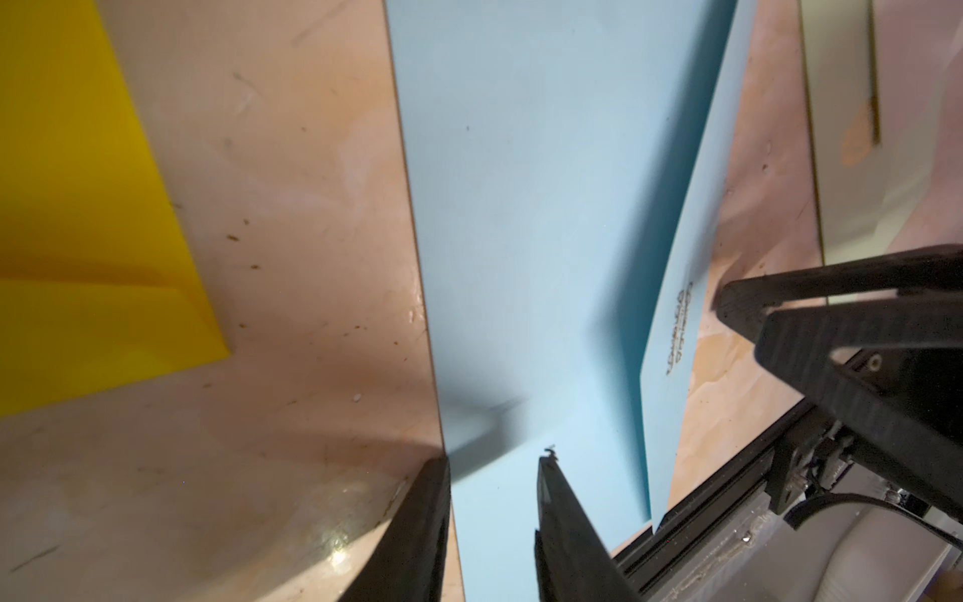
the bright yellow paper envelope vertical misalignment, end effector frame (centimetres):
up: 5.9
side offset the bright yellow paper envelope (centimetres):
left: 6.1
